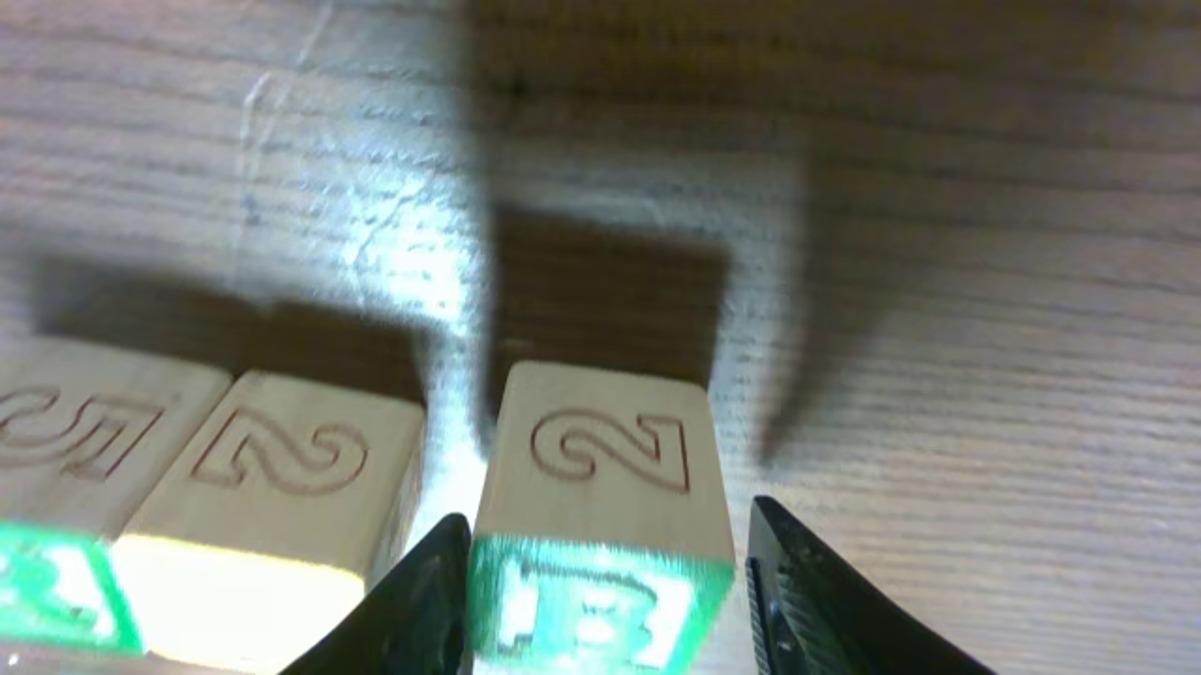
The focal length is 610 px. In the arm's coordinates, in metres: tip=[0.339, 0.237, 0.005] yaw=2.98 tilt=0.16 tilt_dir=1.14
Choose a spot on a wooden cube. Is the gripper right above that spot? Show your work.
Wooden cube: at (106, 405)
Where the gripper would land: (593, 558)
Error right in the image ≈ -0.070 m
Error up in the image ≈ 0.025 m
Image right, in the arm's axes = (cos(yaw), sin(yaw)) = (cos(2.98), sin(2.98)) = (-0.987, 0.161)
Image up, in the arm's axes = (-sin(yaw), cos(yaw)) = (-0.161, -0.987)
Move = error right * image right + error up * image up = -0.070 * (-0.987, 0.161) + 0.025 * (-0.161, -0.987) = (0.065, -0.036) m
New position = tip + move = (0.339, 0.237) + (0.065, -0.036) = (0.404, 0.201) m
Distance to move = sqrt(0.065^2 + (-0.036)^2) = 0.074 m
Lined up (within 0.02 m)? 0.074 >= 0.02, so no
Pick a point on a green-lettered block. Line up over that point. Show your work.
Green-lettered block: at (64, 608)
Where the gripper would land: (593, 558)
Error right in the image ≈ -0.069 m
Error up in the image ≈ 0.007 m, after correcting for the viewing angle (in raw pixels, the point is below the landing spot)
Image right, in the arm's axes = (cos(yaw), sin(yaw)) = (cos(2.98), sin(2.98)) = (-0.987, 0.161)
Image up, in the arm's axes = (-sin(yaw), cos(yaw)) = (-0.161, -0.987)
Move = error right * image right + error up * image up = -0.069 * (-0.987, 0.161) + 0.007 * (-0.161, -0.987) = (0.067, -0.018) m
New position = tip + move = (0.339, 0.237) + (0.067, -0.018) = (0.406, 0.219) m
Distance to move = sqrt(0.067^2 + (-0.018)^2) = 0.069 m
Already lined up (within 0.02 m)? 0.069 >= 0.02, so no
